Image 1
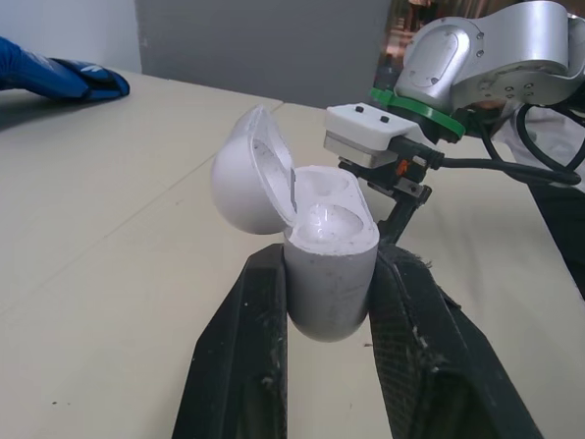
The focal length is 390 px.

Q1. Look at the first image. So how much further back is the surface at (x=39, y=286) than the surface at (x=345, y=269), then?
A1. 188 millimeters.

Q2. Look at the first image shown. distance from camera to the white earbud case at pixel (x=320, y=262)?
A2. 77 millimeters.

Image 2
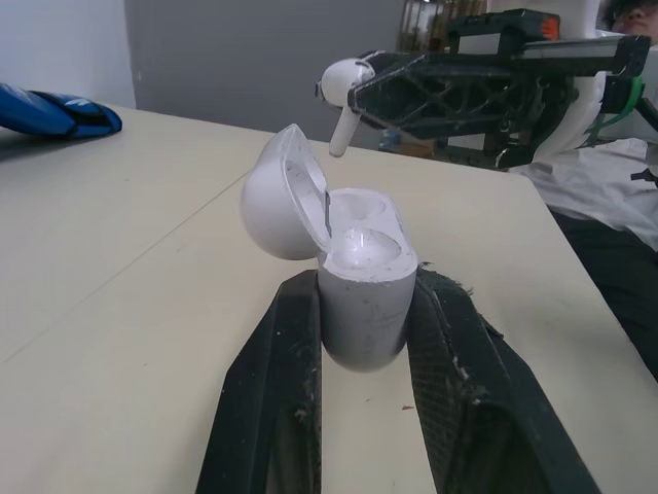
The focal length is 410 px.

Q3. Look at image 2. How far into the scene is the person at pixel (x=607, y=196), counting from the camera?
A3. 1037 millimeters.

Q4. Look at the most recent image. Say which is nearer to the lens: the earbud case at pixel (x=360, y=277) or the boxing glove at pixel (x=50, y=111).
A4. The earbud case.

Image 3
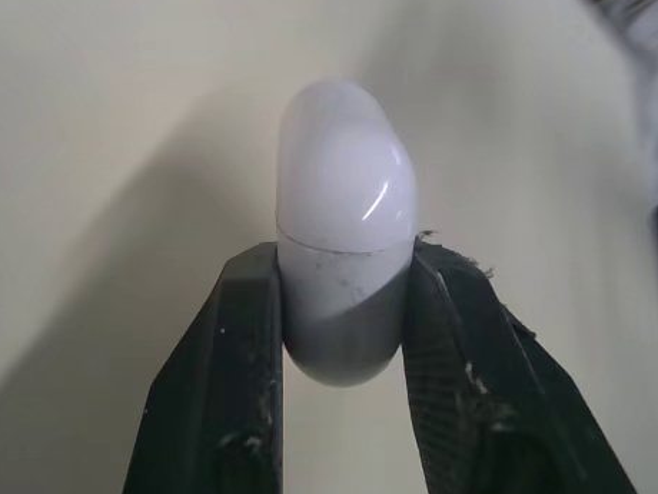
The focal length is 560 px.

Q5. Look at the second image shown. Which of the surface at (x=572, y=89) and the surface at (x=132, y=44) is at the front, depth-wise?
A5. The surface at (x=572, y=89).

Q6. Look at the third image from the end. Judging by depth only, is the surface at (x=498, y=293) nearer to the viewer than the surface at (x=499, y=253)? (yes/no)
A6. Yes.

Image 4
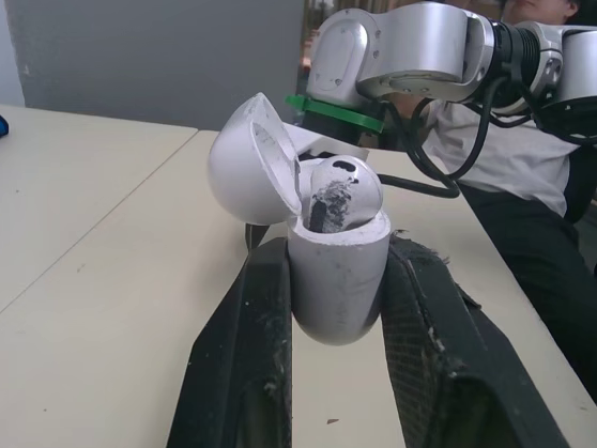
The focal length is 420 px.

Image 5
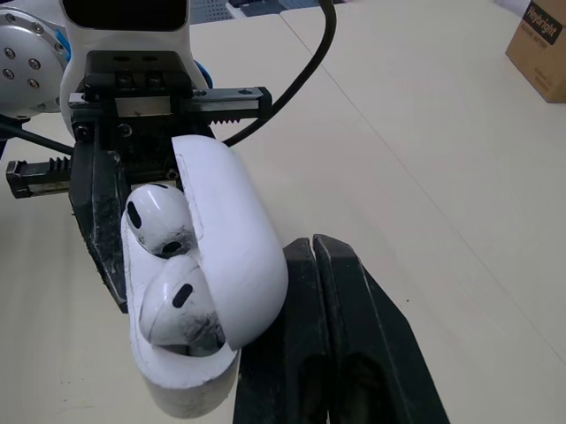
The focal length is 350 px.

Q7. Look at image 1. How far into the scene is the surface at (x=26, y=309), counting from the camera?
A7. 247 millimeters.

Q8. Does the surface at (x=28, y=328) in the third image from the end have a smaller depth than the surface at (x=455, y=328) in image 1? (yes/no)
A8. No.

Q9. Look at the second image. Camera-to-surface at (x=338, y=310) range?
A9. 81 millimeters.

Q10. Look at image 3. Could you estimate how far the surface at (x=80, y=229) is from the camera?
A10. 105 millimeters.

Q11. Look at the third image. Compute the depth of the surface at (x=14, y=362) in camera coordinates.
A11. 90 millimeters.

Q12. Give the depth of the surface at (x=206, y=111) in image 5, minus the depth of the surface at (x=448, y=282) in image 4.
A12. 70 millimeters.

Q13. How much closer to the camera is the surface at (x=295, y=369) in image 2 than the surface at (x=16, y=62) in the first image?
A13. 415 millimeters.

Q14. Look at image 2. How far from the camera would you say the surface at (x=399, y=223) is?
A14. 95 millimeters.

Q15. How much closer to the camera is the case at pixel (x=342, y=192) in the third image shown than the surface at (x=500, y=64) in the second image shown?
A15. 76 millimeters.

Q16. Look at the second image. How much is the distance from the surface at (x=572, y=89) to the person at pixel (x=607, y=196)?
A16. 1075 millimeters.

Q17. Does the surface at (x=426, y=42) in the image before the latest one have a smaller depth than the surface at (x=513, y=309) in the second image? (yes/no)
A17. Yes.

